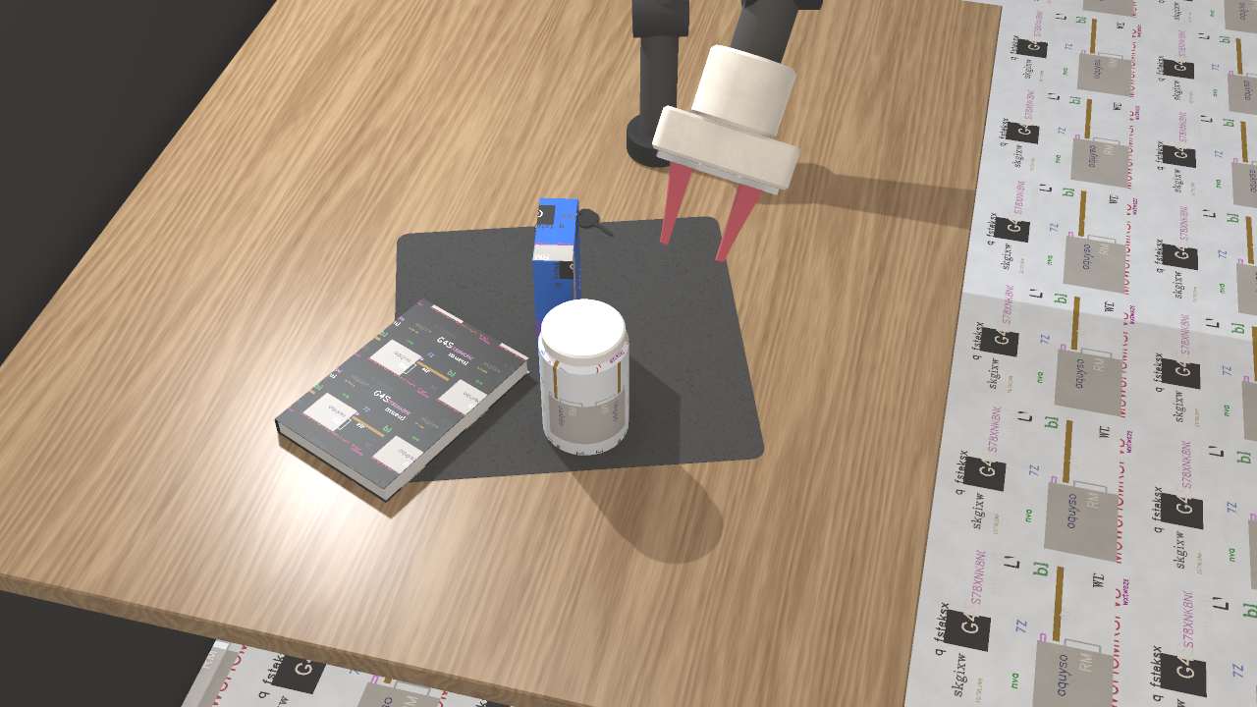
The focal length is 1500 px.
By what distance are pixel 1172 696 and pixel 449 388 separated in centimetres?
130.9

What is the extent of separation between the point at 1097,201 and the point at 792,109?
1.356 m

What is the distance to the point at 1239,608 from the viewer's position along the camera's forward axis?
2.343 metres

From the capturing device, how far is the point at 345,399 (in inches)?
59.70

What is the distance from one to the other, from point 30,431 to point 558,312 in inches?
21.93

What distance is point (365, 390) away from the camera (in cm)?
152.5

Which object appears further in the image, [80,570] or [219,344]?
[219,344]

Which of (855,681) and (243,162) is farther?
(243,162)

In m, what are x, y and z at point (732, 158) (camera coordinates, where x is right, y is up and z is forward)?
(0.084, 0.159, 1.217)

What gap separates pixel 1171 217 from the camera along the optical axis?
299.7 cm

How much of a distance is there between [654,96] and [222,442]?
2.095 feet

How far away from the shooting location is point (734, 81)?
1.192 metres

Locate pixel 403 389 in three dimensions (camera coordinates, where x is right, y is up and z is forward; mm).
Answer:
(-230, -37, 1526)

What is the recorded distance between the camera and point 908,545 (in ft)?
4.653

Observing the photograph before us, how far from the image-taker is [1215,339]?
2757 millimetres

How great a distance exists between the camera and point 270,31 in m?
2.013

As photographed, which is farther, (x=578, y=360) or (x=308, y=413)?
(x=308, y=413)
